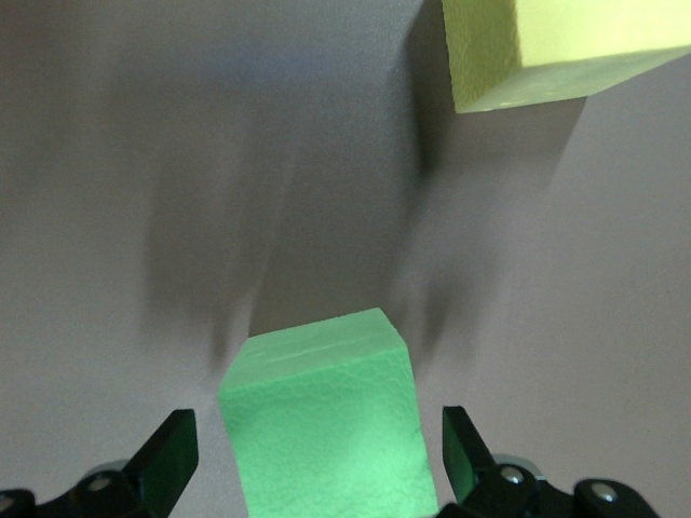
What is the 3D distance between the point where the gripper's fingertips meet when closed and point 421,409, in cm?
5.4

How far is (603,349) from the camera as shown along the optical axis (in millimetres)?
196

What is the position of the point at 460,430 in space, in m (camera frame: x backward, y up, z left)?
(-0.129, -0.053, -0.035)

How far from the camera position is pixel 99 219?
172 mm

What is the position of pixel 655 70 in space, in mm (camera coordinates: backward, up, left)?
(-184, 85, -137)

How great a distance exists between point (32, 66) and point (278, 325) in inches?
5.61

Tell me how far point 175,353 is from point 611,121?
0.219 meters

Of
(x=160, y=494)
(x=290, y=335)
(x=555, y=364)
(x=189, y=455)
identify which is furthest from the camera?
(x=555, y=364)

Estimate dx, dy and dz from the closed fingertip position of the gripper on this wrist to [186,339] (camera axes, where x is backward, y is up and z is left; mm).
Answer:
(-16, 26, 59)

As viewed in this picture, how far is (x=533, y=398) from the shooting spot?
19.6 centimetres

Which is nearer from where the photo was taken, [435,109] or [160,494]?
[160,494]

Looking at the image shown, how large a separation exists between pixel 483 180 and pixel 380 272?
0.061m

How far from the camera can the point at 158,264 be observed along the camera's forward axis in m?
0.176

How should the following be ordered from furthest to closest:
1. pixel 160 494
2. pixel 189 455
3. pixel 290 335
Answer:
pixel 290 335 → pixel 189 455 → pixel 160 494

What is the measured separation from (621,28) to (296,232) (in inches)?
5.14

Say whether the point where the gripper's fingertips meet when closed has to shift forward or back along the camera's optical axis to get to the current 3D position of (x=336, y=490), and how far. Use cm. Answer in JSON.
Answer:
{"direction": "back", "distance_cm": 3.3}

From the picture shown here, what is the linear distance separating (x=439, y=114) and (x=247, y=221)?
94 millimetres

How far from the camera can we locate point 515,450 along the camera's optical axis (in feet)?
0.650

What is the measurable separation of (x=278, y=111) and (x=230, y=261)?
6.6 centimetres

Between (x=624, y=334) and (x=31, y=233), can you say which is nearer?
(x=31, y=233)

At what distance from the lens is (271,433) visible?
12.7cm

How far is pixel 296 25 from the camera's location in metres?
0.171

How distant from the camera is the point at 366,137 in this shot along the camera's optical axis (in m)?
0.178

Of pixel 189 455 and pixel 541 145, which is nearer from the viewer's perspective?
pixel 189 455

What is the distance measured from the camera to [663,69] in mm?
185

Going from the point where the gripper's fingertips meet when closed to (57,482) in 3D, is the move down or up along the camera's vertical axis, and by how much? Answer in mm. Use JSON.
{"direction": "down", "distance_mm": 38}

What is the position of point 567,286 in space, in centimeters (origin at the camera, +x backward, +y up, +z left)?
(-19.2, -1.2, -10.1)
